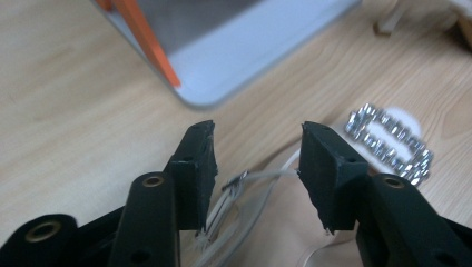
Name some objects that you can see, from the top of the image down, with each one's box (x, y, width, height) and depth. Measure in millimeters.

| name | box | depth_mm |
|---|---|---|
| beige wooden object | [0, 0, 472, 243] | 195 |
| orange plastic frame | [96, 0, 84, 88] | 159 |
| beige wooden object | [374, 0, 35, 36] | 241 |
| silver beaded bracelet | [344, 103, 89, 83] | 156 |
| white cable | [193, 148, 108, 119] | 161 |

